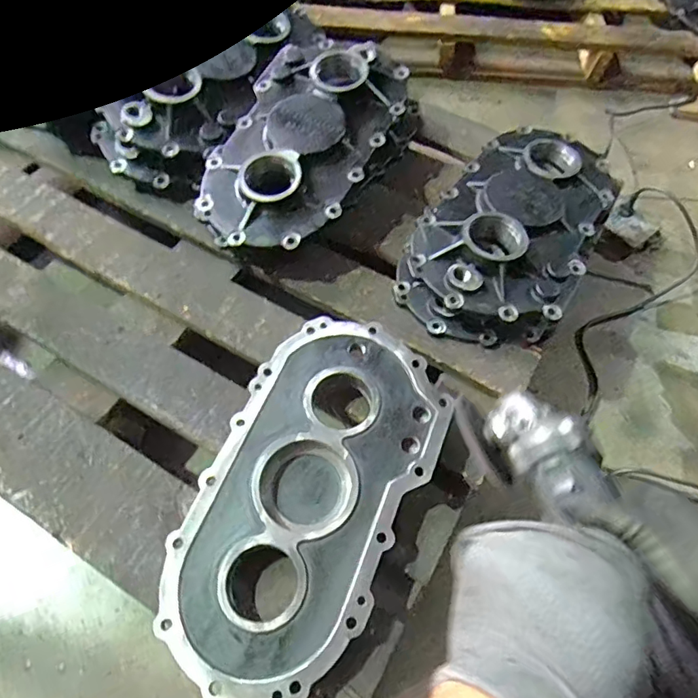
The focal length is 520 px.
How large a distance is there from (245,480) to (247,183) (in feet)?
1.291

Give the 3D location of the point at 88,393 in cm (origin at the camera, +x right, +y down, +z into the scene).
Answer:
(-33.9, 5.8, 67.5)

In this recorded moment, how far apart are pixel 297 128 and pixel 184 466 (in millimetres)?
512

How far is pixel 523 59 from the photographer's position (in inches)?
48.47

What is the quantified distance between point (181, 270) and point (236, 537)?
401 millimetres

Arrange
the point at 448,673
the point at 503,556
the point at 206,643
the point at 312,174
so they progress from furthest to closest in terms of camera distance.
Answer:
the point at 312,174 → the point at 206,643 → the point at 503,556 → the point at 448,673

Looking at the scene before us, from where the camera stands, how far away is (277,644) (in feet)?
1.630

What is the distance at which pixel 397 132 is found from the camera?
815 millimetres

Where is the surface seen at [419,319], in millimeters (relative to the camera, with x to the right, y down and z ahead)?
(97, -41, 716)

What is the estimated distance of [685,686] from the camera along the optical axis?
333mm

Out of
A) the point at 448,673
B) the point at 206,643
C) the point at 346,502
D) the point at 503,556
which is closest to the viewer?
the point at 448,673

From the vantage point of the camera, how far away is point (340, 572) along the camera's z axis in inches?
20.83

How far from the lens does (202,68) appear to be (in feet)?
2.585

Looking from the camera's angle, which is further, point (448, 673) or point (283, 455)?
point (283, 455)

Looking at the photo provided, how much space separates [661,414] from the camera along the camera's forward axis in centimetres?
80.6

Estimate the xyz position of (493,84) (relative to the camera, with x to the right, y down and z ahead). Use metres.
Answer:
(0.340, -0.624, 1.224)

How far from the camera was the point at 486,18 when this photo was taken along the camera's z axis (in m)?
1.176

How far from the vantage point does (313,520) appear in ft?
1.855

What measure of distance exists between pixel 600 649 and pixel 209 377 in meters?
0.553

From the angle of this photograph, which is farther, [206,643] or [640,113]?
[640,113]

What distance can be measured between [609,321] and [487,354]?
0.324 meters

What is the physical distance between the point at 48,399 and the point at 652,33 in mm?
1436

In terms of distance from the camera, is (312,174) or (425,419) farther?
(312,174)
